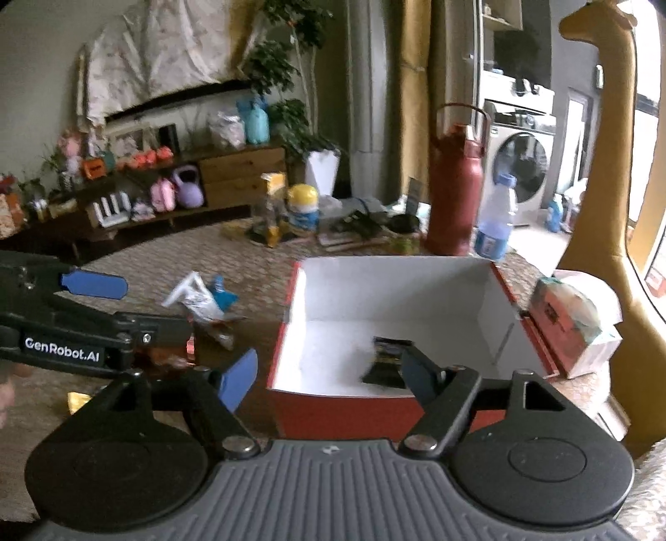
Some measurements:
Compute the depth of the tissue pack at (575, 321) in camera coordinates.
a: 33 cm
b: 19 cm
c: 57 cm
a
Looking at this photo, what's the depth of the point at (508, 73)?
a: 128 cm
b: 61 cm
a
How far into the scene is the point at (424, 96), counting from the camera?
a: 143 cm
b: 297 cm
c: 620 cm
a
